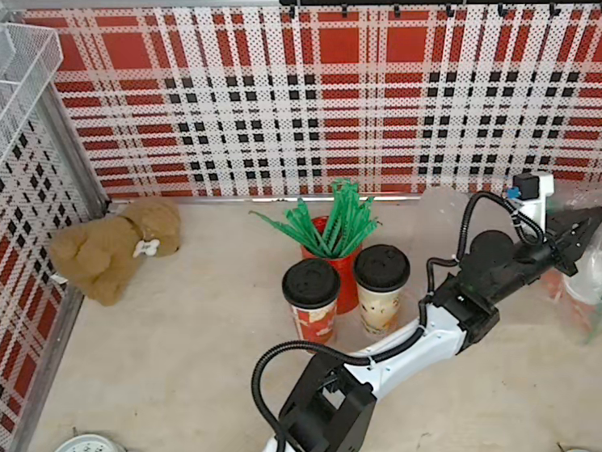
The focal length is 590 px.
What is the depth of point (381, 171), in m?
1.257
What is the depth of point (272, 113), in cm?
112.2
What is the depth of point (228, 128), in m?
1.147
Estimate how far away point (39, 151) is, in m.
1.067
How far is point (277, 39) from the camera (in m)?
0.995
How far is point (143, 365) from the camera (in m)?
0.988
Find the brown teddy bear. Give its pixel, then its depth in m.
(101, 256), 0.993 m
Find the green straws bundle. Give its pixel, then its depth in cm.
(351, 217), 97.4 cm
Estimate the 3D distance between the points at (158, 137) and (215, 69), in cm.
20.3
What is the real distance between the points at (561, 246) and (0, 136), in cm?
73.4
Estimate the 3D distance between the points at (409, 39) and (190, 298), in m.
0.599
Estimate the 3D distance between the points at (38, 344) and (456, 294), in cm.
75.0
